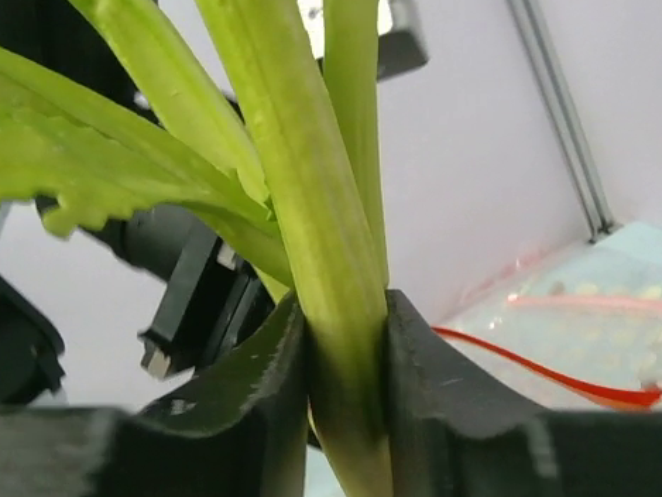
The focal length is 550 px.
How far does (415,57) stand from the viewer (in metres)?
0.198

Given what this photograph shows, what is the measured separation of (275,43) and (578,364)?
74.4cm

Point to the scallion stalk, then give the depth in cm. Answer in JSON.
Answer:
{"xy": [299, 143], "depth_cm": 11.2}

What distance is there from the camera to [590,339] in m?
0.775

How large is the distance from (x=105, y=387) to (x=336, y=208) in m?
0.784

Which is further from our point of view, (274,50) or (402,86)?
(402,86)

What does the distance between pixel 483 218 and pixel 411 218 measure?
11.9 cm

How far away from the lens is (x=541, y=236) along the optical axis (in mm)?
893

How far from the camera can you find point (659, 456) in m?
0.033

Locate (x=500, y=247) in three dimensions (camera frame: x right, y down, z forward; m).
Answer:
(0.268, 0.002, 0.882)

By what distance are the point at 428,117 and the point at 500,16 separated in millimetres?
182

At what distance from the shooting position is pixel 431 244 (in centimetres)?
85.7

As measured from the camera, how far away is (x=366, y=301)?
12.0cm

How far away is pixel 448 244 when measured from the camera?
0.863 m

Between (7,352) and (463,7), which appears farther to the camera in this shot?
(463,7)

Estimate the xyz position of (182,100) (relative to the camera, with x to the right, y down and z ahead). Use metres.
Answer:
(-0.040, -0.039, 0.152)

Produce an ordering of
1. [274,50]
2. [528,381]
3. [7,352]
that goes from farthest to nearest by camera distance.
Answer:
[528,381]
[7,352]
[274,50]

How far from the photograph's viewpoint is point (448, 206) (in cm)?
85.3
